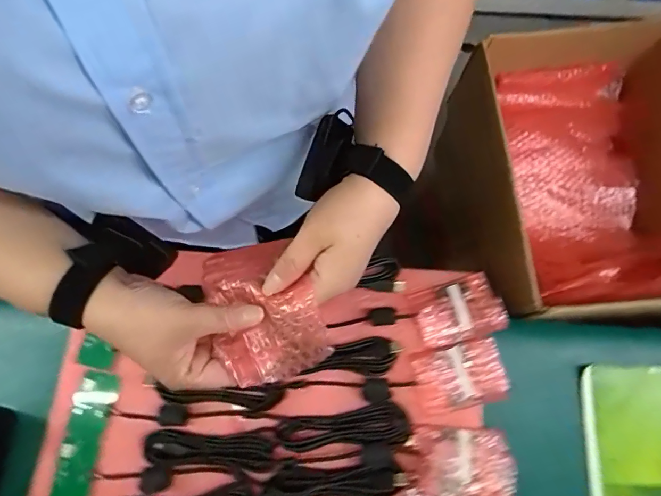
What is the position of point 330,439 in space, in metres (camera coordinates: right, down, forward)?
(0.000, 0.215, 0.467)

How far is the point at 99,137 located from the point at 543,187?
64.8cm

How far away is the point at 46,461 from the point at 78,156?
0.441 m

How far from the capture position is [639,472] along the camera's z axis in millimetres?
493

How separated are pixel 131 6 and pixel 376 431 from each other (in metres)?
0.451

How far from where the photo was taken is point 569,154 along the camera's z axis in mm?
661

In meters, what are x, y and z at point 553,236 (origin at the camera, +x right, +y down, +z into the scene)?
(0.346, -0.019, 0.646)

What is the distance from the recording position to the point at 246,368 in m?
0.315

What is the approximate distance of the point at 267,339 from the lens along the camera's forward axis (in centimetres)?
31.8

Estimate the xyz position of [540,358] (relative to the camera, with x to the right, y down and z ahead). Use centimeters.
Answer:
(27.6, 14.5, 54.5)

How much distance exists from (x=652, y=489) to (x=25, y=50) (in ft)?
2.268

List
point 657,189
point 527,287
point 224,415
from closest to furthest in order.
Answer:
point 224,415, point 527,287, point 657,189

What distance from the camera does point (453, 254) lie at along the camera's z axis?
2.315ft

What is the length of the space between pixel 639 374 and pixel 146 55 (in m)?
0.623

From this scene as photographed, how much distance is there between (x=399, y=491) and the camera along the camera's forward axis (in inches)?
17.22

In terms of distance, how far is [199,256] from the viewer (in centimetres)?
56.7

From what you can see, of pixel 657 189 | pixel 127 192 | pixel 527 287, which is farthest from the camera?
pixel 657 189

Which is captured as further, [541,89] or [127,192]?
[541,89]

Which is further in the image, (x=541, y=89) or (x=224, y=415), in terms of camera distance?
(x=541, y=89)

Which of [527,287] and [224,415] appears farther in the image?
[527,287]

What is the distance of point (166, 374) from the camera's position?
0.303 metres

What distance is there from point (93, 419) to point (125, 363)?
68mm

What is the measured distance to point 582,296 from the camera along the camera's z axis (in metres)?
0.607
